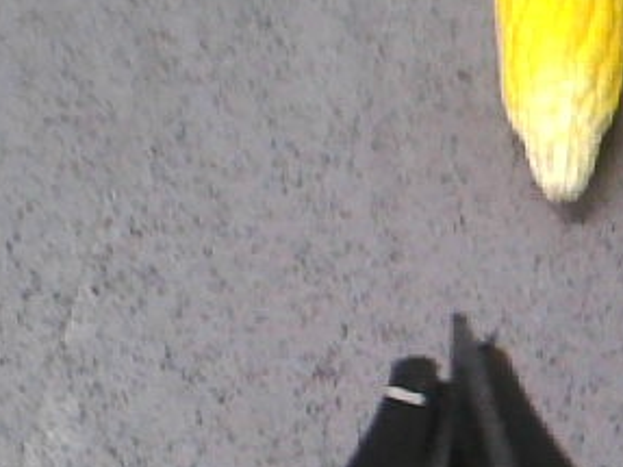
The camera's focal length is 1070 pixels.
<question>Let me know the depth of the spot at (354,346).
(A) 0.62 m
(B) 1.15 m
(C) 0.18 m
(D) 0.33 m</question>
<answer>(D)</answer>
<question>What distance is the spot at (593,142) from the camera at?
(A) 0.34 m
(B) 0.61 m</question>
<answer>(A)</answer>
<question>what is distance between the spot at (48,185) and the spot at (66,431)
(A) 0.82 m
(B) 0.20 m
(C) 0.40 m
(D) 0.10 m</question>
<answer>(D)</answer>
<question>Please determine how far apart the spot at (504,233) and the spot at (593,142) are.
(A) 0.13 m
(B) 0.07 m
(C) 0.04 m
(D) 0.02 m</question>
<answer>(C)</answer>
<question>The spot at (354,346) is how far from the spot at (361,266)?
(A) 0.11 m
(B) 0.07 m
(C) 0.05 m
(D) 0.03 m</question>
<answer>(D)</answer>
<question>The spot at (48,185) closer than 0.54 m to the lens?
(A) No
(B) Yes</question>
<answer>(B)</answer>
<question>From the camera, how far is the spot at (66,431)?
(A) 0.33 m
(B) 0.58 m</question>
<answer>(A)</answer>
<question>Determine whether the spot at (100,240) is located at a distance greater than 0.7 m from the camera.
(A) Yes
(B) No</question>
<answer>(B)</answer>
